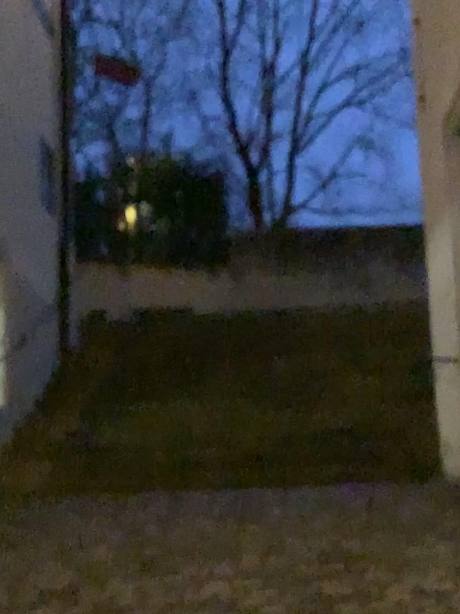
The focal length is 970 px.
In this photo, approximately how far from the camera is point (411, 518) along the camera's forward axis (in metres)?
4.03

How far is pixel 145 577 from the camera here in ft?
9.83

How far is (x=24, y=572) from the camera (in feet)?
10.4

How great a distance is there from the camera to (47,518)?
4.48m

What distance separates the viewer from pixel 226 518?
13.9 ft

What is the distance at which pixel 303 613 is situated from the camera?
2.40 m

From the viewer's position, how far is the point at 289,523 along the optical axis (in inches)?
159
